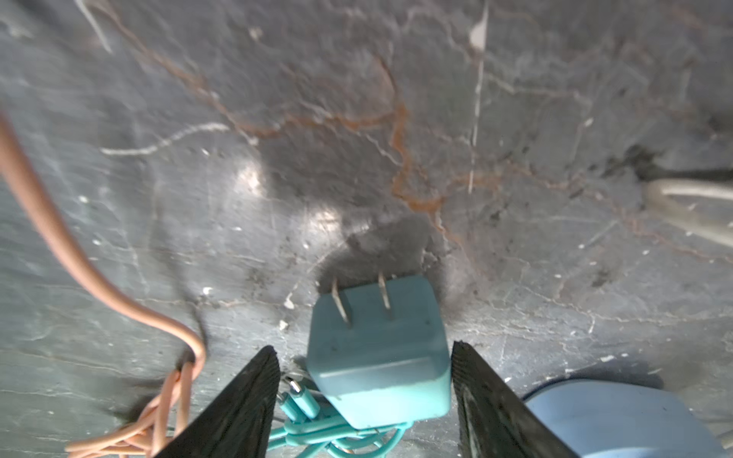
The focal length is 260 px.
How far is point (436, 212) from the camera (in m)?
0.08
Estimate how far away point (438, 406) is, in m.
0.08
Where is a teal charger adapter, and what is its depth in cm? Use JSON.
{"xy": [378, 361], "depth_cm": 7.1}
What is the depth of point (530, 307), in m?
0.10
